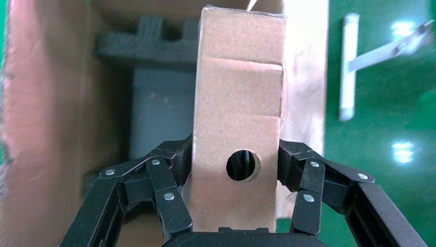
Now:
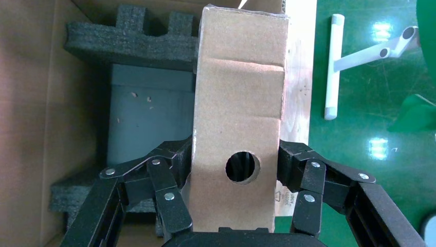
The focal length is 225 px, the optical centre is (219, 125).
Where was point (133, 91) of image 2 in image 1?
[153, 93]
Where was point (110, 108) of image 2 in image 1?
[132, 109]
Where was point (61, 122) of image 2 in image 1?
[91, 120]
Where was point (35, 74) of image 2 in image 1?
[71, 78]
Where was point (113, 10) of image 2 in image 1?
[135, 20]
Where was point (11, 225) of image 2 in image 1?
[52, 205]
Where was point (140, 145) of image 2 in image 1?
[159, 143]
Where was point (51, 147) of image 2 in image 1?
[83, 142]
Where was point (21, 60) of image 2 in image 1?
[61, 66]
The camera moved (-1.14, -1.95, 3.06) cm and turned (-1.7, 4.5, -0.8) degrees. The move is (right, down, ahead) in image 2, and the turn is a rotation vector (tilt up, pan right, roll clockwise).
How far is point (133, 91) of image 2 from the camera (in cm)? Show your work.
Match in image 1: (153, 93)
Lens distortion: small
Corrected for the turn = (153, 93) rotated by (1.7, -4.5, 0.8) degrees = (133, 84)
Disparity in y = 84 − 91 = -7 px, too small to triangulate
Depth by eye ≈ 46.8 cm
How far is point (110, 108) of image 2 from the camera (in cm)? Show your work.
Match in image 1: (132, 109)
Lens distortion: small
Corrected for the turn = (132, 109) rotated by (1.7, -4.5, 0.8) degrees = (111, 100)
Disparity in y = 100 − 108 = -8 px, too small to triangulate
Depth by eye ≈ 46.6 cm
